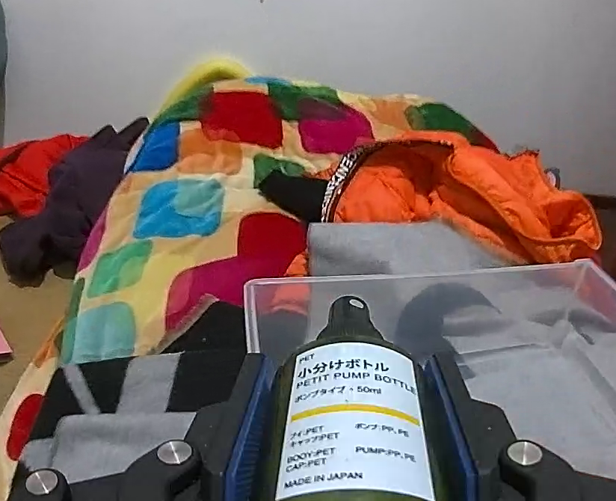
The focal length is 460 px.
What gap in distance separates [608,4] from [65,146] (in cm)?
216.8

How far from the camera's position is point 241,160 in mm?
750

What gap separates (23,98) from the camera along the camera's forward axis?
1.514m

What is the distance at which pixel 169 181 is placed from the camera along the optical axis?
27.29 inches

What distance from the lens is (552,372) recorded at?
0.302m

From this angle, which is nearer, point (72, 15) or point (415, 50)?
point (72, 15)

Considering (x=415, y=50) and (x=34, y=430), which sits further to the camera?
(x=415, y=50)

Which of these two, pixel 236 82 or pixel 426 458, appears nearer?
pixel 426 458

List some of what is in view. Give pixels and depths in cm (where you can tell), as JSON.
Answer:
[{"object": "orange jacket", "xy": [472, 192], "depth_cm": 52.8}, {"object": "clear plastic box", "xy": [575, 364]}, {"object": "colourful patchwork quilt", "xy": [193, 215], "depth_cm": 64.1}, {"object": "dark green pump bottle", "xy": [352, 469], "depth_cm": 6.9}]

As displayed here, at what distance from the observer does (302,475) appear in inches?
2.83

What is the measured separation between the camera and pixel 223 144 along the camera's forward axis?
0.761 m

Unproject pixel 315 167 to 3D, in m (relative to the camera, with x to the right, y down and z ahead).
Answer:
(0.011, -0.141, 0.778)

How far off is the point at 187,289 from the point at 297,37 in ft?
4.410

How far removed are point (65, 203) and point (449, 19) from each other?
4.939 feet

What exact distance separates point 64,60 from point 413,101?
1.325 meters

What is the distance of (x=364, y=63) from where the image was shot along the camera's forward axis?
1.652m

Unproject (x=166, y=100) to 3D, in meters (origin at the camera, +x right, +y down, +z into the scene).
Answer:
(-0.550, -0.568, 1.638)

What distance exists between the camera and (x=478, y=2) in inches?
60.00
